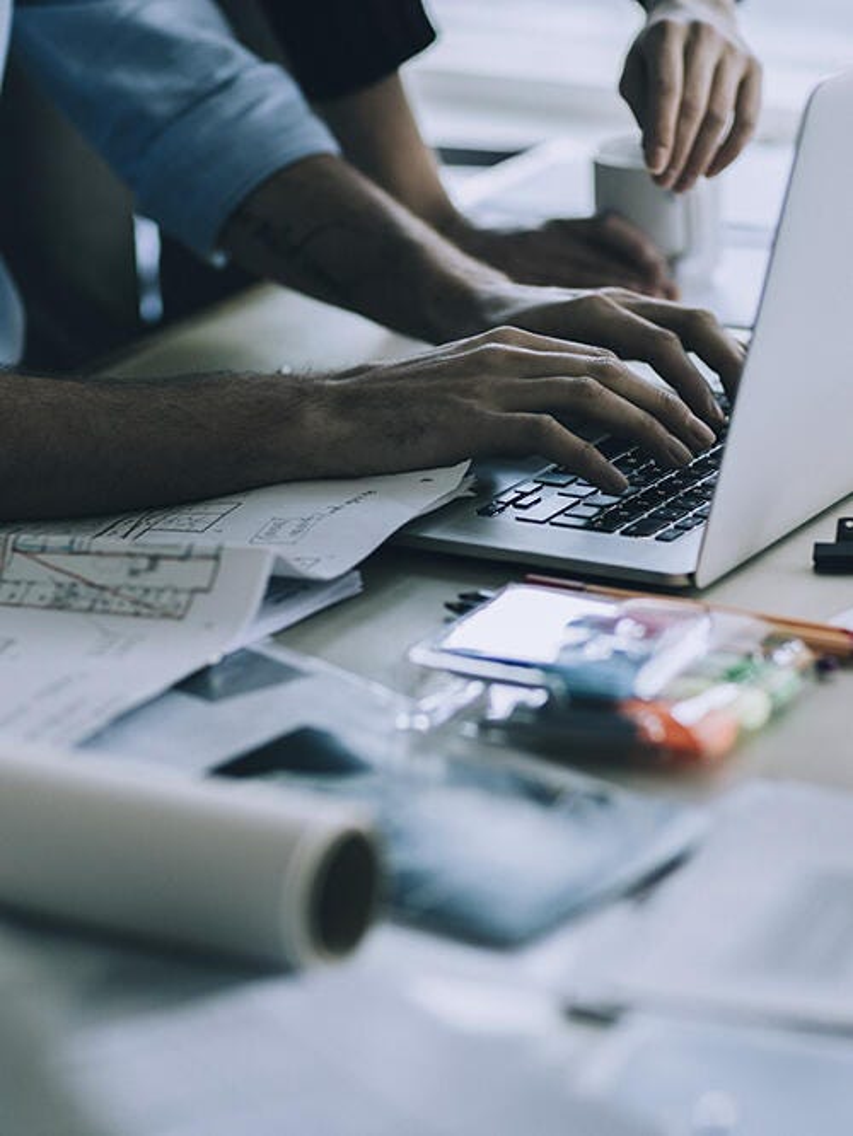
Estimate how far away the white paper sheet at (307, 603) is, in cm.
104.7
